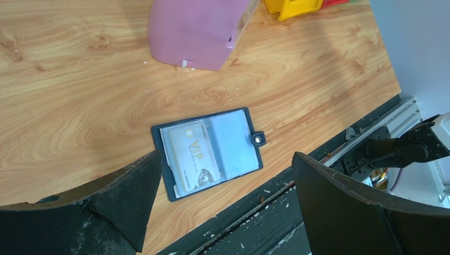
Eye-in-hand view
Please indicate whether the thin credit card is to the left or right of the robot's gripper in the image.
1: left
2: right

1

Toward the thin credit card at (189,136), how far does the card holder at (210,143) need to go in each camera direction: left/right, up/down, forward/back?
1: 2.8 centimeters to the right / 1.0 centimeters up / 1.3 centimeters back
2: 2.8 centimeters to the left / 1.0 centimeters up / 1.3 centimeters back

2

